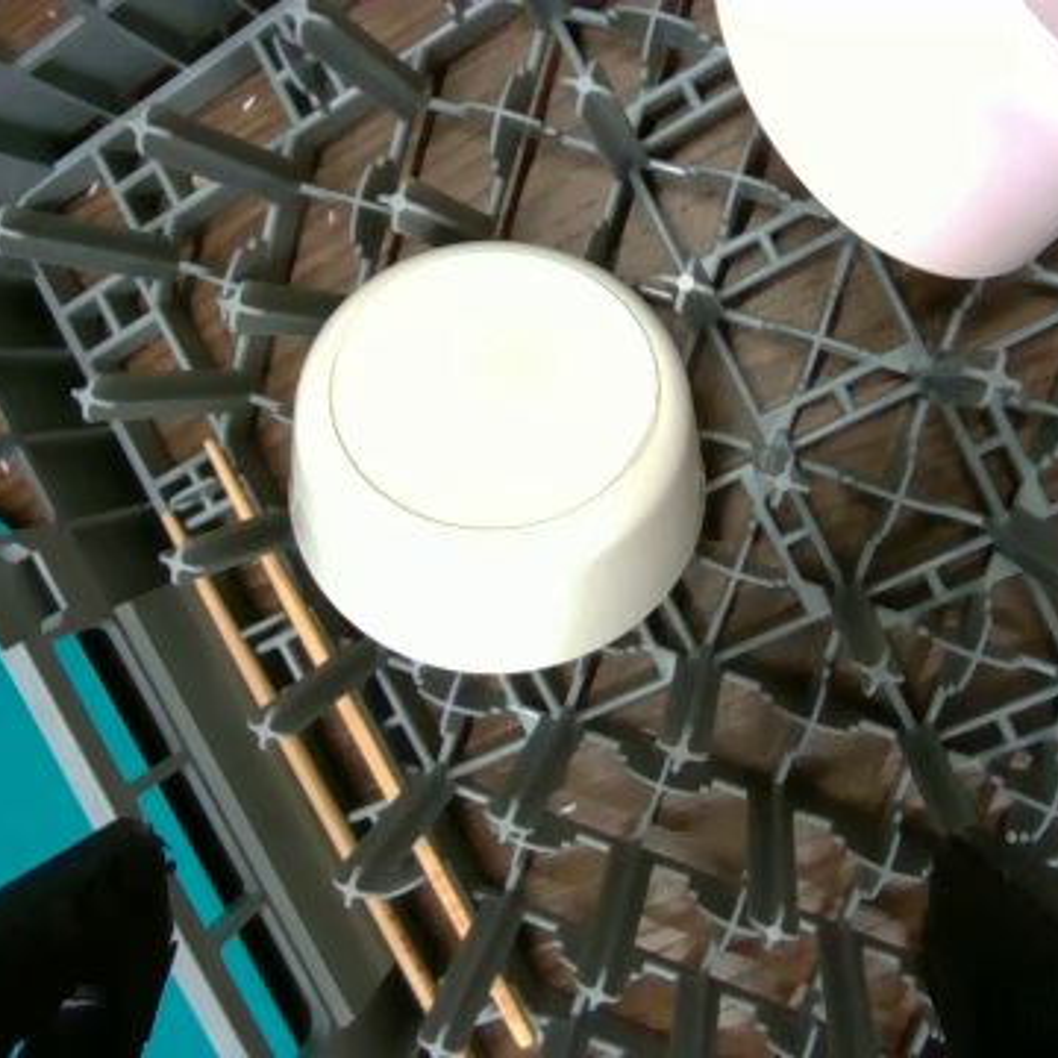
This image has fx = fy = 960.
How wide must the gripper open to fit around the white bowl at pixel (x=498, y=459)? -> around 9.8 cm
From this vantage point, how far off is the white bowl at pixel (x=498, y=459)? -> around 22.4 cm
